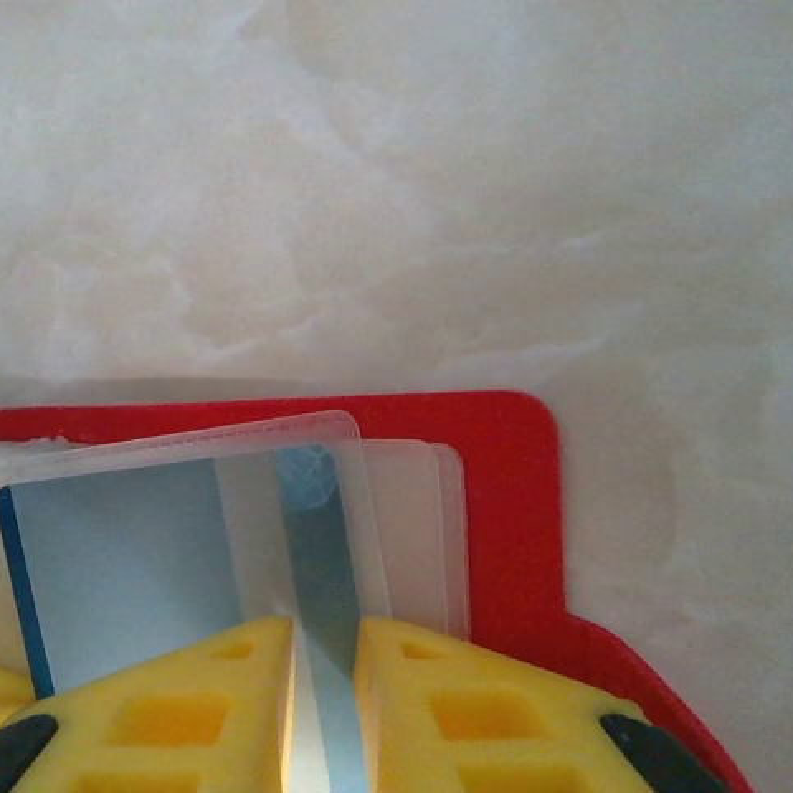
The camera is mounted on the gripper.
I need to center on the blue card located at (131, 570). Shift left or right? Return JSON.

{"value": "left"}

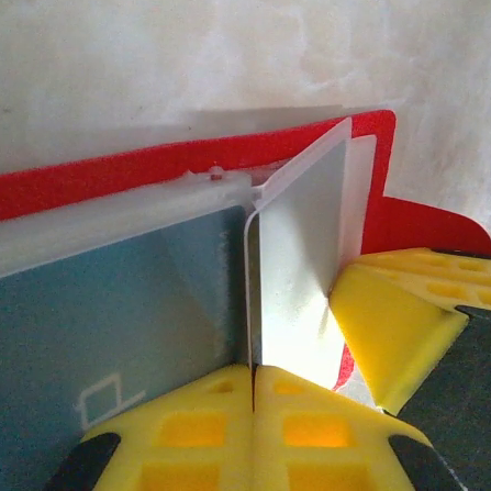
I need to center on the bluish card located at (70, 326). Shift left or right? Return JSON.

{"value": "left"}

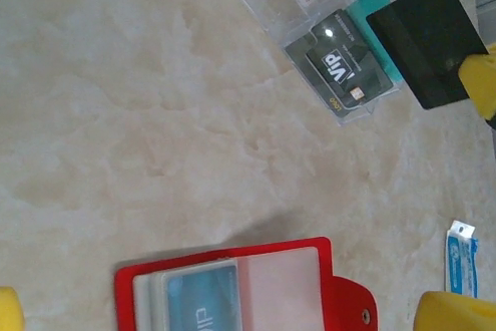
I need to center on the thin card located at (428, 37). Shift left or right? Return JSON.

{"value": "right"}

